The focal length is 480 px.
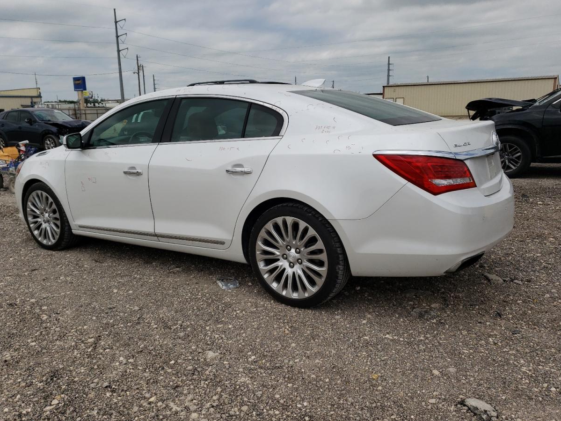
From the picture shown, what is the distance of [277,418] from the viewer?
2316mm

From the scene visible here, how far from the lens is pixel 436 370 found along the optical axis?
268cm

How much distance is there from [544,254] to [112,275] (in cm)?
395

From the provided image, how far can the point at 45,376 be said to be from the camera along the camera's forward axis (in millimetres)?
2690

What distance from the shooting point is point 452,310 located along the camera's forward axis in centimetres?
341

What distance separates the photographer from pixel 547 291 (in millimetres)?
3672

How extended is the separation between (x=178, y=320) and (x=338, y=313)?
1117 millimetres

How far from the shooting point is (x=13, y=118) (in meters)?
17.2

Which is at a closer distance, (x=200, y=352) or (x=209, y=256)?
(x=200, y=352)

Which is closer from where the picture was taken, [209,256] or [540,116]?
[209,256]

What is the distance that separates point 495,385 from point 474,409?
272 millimetres

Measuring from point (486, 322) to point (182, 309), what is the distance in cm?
211

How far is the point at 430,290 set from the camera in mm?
3754

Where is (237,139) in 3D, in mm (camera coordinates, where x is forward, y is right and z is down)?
(3598, -323, -532)

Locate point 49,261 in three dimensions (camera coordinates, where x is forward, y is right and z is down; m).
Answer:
(4.69, -2.26, 0.49)

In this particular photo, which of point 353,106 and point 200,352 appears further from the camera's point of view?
point 353,106

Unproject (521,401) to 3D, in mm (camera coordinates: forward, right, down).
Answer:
(2388, 1191, 939)

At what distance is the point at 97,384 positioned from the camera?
103 inches

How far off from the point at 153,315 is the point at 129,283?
74 cm

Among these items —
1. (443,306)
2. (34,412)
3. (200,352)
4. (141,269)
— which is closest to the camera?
(34,412)

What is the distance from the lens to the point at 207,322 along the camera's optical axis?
3.32 m

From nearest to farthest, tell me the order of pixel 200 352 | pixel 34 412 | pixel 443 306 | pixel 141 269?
pixel 34 412
pixel 200 352
pixel 443 306
pixel 141 269

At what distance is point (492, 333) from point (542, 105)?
626 centimetres
